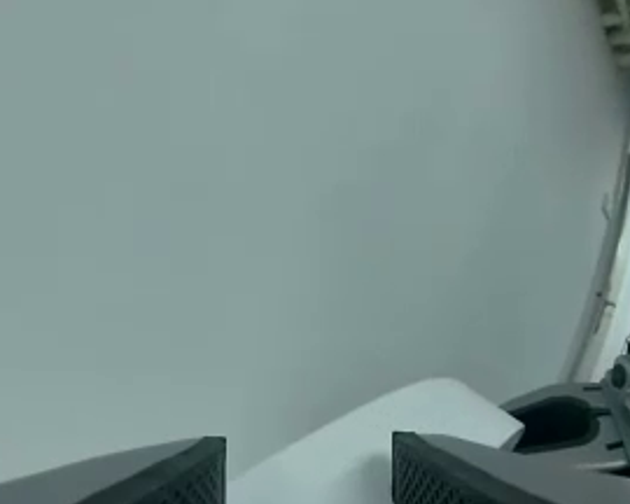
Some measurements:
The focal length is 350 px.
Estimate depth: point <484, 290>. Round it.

Approx. 89 centimetres

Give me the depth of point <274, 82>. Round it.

Approx. 45 centimetres

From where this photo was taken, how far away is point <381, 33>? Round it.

Approx. 53 centimetres

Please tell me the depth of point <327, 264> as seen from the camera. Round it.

Approx. 56 centimetres

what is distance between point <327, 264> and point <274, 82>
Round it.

Approx. 28 centimetres

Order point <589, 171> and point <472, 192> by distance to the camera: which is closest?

Point <472, 192>

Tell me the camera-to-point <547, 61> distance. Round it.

Approx. 91 centimetres

